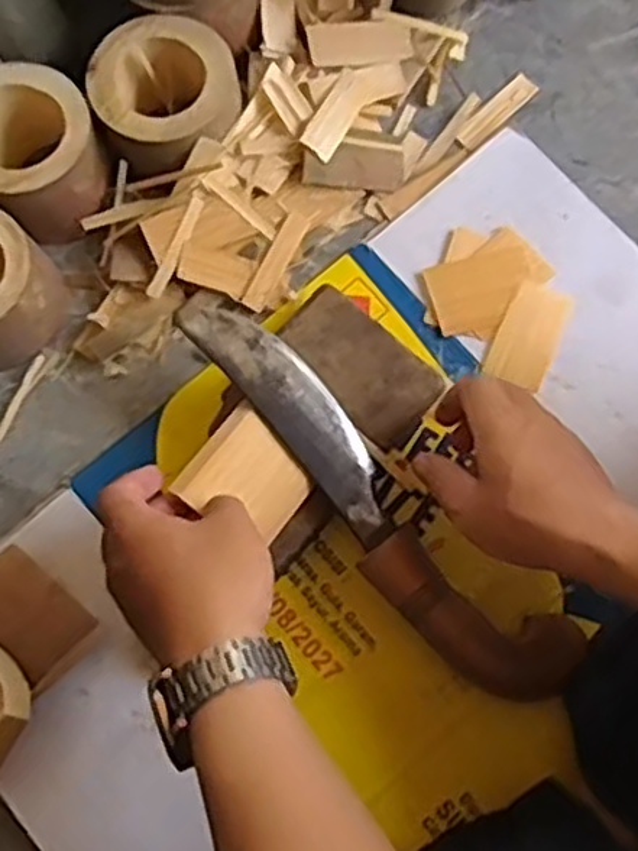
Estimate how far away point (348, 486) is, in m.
0.528
